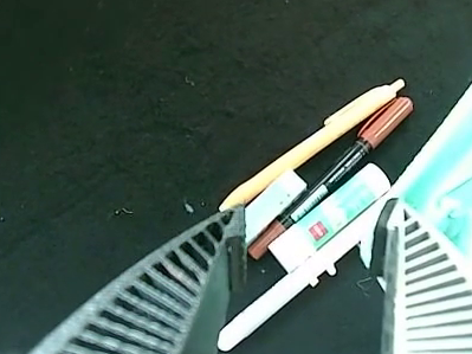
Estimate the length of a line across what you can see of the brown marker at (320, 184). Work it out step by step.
Real size ≈ 12.9 cm
Edges: (251, 255), (407, 98)
Apparent size = √((407 − 251)² + (255 − 98)²) = 221 px
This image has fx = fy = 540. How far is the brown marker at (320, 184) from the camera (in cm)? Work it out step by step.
Distance from the camera = focal length × real size ÷ apparent size = 540 × 12.9 ÷ 221 = 31.5 cm
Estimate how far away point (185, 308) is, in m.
0.100
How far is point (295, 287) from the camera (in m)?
0.297
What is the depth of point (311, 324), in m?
0.298
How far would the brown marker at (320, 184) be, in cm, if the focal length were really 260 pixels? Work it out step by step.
Distance from the camera = focal length × real size ÷ apparent size = 260 × 12.9 ÷ 221 = 15.2 cm
